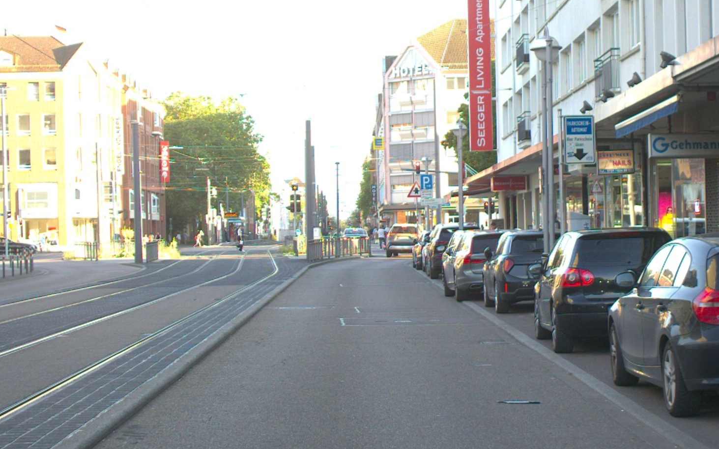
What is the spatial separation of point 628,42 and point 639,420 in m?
30.6

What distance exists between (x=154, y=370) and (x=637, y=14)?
25.3 metres

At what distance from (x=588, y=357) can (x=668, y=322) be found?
698 centimetres

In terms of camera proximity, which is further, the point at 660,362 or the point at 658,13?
the point at 658,13

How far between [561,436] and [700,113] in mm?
17482

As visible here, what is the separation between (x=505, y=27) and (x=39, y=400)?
62808 mm

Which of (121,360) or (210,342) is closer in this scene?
(121,360)

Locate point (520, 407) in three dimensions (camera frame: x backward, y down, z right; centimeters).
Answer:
(-1456, 158, 139)

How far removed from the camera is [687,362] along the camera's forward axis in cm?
1313

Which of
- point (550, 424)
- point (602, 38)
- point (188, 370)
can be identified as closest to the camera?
point (550, 424)

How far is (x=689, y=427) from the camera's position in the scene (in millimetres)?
12929

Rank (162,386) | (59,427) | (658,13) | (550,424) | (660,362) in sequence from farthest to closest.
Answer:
(658,13), (162,386), (660,362), (550,424), (59,427)

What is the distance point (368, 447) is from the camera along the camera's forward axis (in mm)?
11808

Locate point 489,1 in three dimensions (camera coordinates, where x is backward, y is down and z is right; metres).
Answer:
(-75.87, -9.96, 5.87)

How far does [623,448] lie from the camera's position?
465 inches

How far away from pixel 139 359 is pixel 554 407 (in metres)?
6.15

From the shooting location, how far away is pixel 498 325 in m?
27.0

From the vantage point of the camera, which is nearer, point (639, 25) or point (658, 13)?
point (658, 13)

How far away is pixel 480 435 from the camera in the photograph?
1257cm

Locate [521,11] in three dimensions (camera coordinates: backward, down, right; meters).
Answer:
(-70.60, -8.87, 6.78)

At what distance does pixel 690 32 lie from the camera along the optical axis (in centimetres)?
3330

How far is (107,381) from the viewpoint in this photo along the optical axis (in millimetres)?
16586

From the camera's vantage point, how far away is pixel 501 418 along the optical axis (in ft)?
44.8
